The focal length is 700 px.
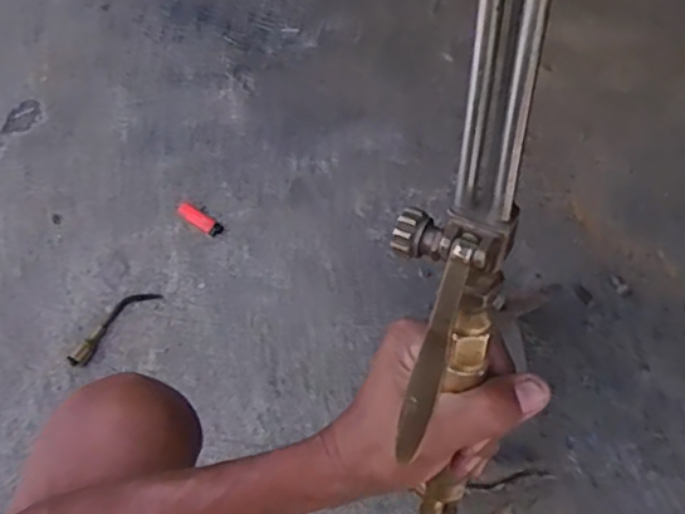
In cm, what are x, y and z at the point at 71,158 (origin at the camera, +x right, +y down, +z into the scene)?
(-43.8, -15.8, 113.6)

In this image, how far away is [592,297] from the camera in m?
1.04

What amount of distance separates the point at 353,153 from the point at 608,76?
539 millimetres

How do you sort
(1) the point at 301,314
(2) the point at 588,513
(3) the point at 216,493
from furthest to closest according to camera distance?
(1) the point at 301,314
(2) the point at 588,513
(3) the point at 216,493

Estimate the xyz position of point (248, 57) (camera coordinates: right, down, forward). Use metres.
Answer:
(-0.171, -0.363, 1.273)

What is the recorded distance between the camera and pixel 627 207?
3.638 feet

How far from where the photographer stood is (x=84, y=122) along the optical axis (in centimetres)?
118.0

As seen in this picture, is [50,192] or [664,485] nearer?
[664,485]

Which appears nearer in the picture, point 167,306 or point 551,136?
point 167,306

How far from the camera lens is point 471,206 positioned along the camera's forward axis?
0.27m

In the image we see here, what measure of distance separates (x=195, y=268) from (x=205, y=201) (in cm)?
12.0

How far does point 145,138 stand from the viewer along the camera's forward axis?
1.17 m

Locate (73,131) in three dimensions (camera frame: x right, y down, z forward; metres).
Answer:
(-0.447, -0.209, 1.169)

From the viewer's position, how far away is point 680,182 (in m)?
1.14

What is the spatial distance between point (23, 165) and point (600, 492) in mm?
979

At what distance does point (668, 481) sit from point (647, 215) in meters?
0.41

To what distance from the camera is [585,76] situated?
4.193 ft

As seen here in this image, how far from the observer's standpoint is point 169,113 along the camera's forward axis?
119.7cm

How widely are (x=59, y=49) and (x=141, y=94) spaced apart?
21.6 centimetres

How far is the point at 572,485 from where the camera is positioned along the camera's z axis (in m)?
0.89

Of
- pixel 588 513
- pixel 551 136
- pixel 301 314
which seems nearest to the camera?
pixel 588 513

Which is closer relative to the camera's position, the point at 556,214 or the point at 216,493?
the point at 216,493

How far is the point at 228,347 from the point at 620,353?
1.813 ft
